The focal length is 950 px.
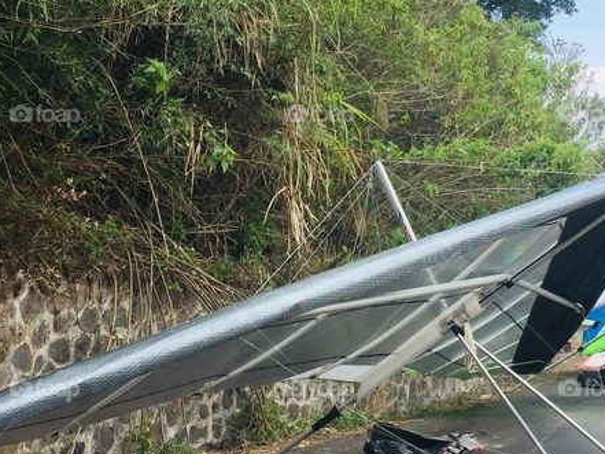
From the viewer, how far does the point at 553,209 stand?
582cm

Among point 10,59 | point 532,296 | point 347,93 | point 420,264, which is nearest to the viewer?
point 420,264

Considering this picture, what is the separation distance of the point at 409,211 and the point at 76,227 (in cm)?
560

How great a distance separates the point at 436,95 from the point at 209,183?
16.4ft

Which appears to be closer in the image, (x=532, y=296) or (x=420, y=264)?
(x=420, y=264)

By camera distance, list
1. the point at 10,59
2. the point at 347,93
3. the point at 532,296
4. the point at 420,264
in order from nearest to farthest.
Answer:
the point at 420,264 → the point at 10,59 → the point at 532,296 → the point at 347,93

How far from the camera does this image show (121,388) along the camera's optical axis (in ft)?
14.3

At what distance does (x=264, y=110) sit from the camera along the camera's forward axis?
8.28m

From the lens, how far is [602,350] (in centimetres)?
1337

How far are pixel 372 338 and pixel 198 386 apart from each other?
1265mm

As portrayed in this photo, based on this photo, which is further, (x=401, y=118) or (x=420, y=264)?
(x=401, y=118)

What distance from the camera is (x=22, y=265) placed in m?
7.07

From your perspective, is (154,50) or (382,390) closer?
(154,50)

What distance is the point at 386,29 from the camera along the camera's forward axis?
11570mm

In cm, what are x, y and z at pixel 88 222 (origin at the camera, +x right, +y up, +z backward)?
(-167, 3, -739)

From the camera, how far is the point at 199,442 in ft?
29.0

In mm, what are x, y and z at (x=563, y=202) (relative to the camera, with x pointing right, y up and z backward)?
(1614, 155, -5903)

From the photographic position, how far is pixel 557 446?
9740mm

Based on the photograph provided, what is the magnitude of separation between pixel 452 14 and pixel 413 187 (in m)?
3.98

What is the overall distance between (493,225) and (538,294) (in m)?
2.17

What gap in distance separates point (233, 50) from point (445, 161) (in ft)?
15.6

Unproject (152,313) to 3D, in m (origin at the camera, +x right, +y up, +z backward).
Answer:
(-1.30, -0.75, -8.25)

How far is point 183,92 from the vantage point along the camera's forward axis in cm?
789
